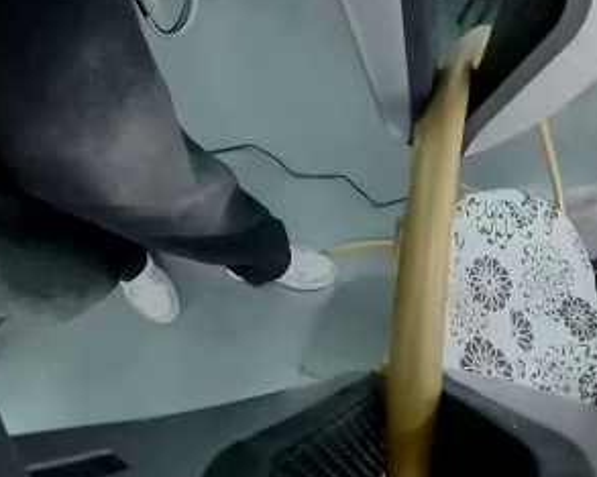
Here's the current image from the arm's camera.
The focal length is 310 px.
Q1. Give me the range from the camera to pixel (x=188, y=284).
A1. 78.6 centimeters.

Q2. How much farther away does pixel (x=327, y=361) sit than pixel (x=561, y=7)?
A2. 72.6 centimeters.

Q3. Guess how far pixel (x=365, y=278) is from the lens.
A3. 82.4 centimeters.

